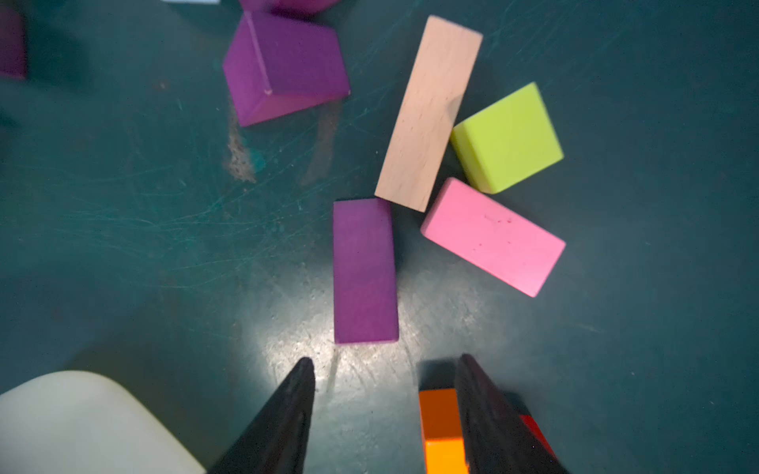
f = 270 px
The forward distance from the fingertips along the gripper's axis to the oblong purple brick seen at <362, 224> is 49 mm.
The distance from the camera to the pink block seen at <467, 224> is 121 mm.
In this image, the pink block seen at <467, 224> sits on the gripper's right.
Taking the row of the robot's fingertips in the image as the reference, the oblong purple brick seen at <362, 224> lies above it.
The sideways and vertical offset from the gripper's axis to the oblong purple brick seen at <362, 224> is 9 mm left and 33 mm up.
